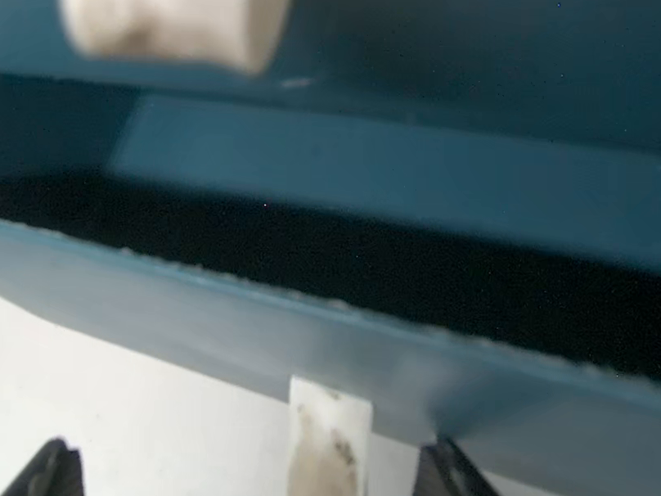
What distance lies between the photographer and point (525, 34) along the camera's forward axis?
0.050 m

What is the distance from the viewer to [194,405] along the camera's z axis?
21.4 centimetres

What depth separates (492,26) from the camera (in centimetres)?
4.9

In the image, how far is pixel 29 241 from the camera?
0.252 ft

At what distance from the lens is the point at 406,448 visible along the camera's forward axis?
20.1cm

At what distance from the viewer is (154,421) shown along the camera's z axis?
21.4 cm

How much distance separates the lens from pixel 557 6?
4.7 cm

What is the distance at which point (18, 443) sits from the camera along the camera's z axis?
0.217 meters

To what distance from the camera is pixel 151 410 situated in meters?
0.215
